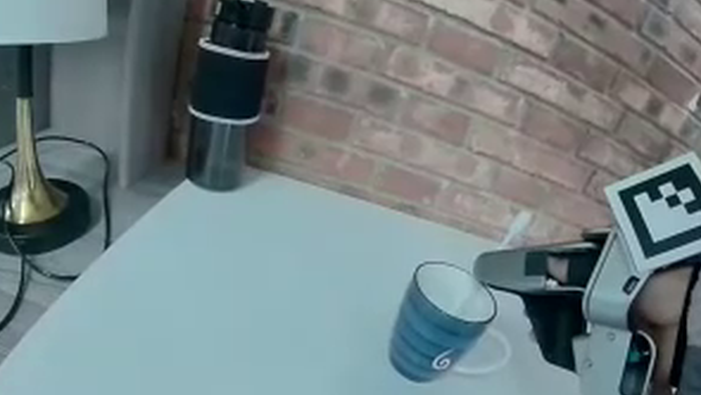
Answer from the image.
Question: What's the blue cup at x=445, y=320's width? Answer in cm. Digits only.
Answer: 6.6

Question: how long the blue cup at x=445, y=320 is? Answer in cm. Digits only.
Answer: 11.1

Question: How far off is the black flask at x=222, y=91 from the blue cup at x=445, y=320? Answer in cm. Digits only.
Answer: 36.0

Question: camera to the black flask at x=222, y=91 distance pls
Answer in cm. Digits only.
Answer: 37.9

